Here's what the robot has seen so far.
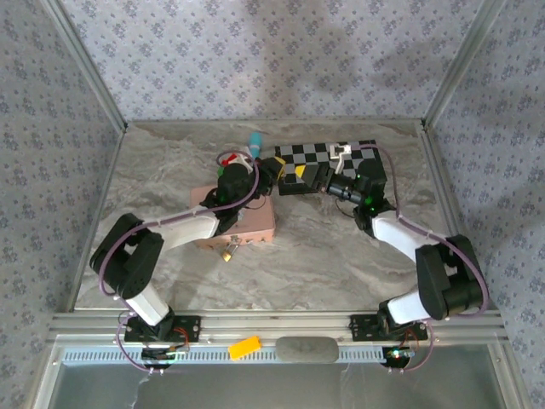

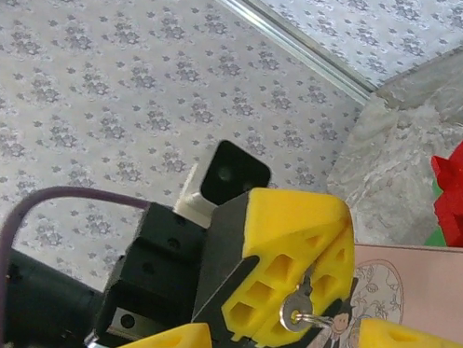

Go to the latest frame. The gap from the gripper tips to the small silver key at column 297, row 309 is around 44 mm.
